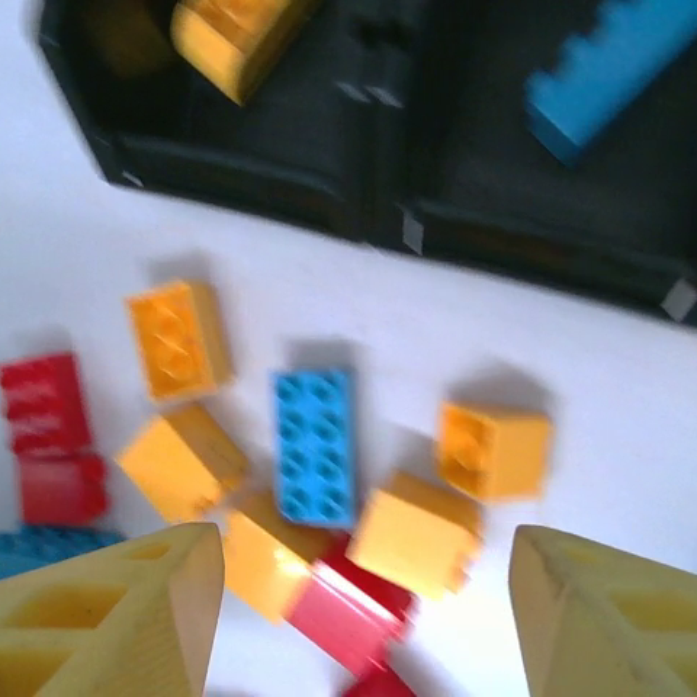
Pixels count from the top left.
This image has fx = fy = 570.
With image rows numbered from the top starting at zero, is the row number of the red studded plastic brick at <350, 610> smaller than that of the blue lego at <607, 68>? no
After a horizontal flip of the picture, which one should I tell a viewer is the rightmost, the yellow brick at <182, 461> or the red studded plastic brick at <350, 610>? the yellow brick
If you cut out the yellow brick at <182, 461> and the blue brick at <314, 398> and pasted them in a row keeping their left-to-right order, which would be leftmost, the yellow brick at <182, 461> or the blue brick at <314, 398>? the yellow brick
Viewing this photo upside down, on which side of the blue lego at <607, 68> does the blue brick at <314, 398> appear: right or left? right
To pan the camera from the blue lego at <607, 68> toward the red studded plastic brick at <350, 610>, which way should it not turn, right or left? right
